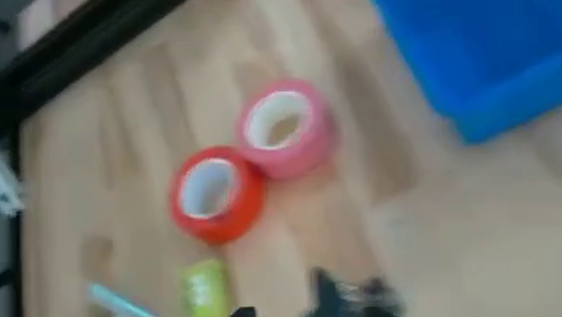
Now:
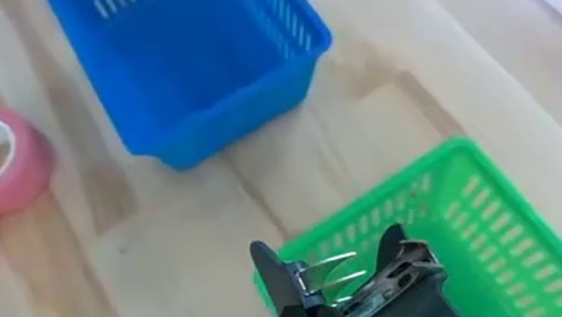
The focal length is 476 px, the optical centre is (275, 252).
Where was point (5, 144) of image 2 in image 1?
[293, 116]
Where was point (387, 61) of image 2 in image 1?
out of view
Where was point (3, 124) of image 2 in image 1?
[300, 95]
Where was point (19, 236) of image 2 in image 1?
[298, 201]
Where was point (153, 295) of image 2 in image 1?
[429, 271]
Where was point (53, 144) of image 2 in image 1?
[336, 117]
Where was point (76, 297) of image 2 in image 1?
[348, 263]
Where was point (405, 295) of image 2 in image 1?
out of view
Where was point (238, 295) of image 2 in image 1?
[532, 283]
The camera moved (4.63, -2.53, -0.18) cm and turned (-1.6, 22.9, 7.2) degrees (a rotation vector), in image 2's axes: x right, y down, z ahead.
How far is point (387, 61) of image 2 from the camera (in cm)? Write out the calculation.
Match in image 1: out of view, so can't triangulate
Estimated depth: about 28.7 cm
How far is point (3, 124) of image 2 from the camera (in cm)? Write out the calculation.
Match in image 1: (300, 95)
Lens distortion: small
With the camera's turn undone = (300, 95) rotated by (1.6, -22.9, -7.2) degrees = (79, 79)
Disparity in x = 79 - 3 = 76 px
Pixels from centre = 79 - 275 = -196 px
Depth = (focal length * move right - pixels from centre * move ahead) / disparity = (476 * 4.63 - (-196) * (-0.18)) / 76 = (2203.88 - 35.28) / 76 = 2168.6 / 76 = 28.5 cm
